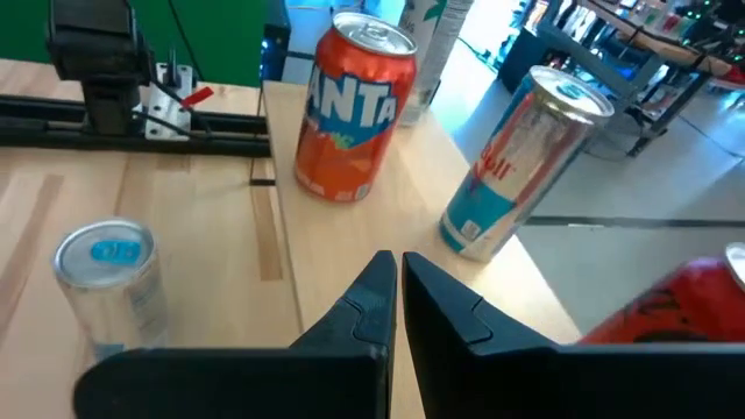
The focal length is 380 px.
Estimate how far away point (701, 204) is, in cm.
281.8
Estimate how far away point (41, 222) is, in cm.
36.7
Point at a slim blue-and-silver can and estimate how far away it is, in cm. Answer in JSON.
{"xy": [525, 163], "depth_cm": 22.6}
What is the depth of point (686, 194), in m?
2.86
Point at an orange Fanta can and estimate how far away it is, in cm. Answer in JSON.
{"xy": [348, 105], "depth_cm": 22.9}
